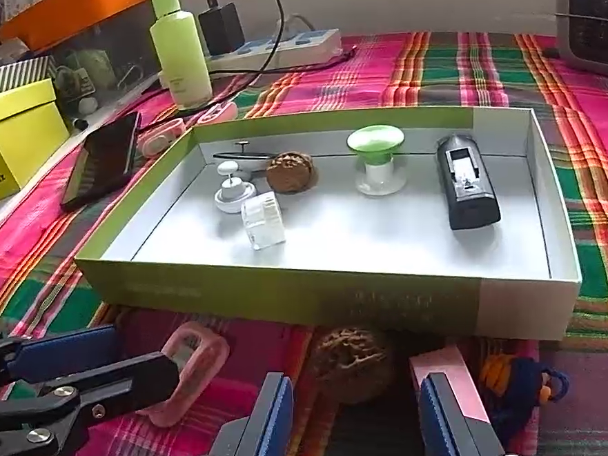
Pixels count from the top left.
Q1. After mirroring the image top-to-bottom, is the pink block at pixel 464,383 on the right or left side?
A: left B: right
A1. B

Q2. With the camera turned upside down around its lens axis, which side of the pink block at pixel 464,383 would the brown bumpy walnut be on, left or right?
A: left B: right
A2. B

